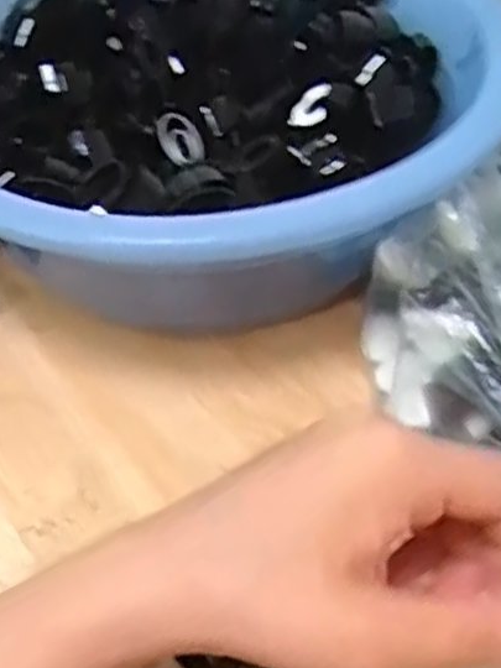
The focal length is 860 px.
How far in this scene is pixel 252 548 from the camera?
22.5 cm

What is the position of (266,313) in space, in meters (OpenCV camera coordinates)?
(0.008, -0.011, 0.470)

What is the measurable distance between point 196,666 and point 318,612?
0.125m

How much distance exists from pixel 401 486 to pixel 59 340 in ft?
0.959

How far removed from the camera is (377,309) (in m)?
0.444

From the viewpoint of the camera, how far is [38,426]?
1.414 ft

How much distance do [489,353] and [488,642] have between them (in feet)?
0.633

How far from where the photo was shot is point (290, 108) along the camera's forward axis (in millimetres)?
545

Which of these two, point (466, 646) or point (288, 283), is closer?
point (466, 646)

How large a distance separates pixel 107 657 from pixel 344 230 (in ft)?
0.807

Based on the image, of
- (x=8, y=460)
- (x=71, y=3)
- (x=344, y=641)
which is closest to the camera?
(x=344, y=641)

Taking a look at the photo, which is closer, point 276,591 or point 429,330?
point 276,591

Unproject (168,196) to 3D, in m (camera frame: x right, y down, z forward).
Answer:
(-0.039, -0.065, 0.408)

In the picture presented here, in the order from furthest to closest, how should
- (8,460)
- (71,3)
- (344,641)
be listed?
1. (71,3)
2. (8,460)
3. (344,641)

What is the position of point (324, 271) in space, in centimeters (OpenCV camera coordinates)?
(3.8, -3.2, 45.5)

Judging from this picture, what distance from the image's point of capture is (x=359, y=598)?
218mm

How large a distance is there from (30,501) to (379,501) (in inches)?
9.09

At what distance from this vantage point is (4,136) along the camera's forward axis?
490mm

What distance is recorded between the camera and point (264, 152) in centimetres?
50.6

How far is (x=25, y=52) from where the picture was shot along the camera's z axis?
1.936 feet

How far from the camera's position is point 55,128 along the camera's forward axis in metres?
0.515

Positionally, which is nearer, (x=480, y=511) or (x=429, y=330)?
(x=480, y=511)

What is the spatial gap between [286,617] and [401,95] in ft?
1.198
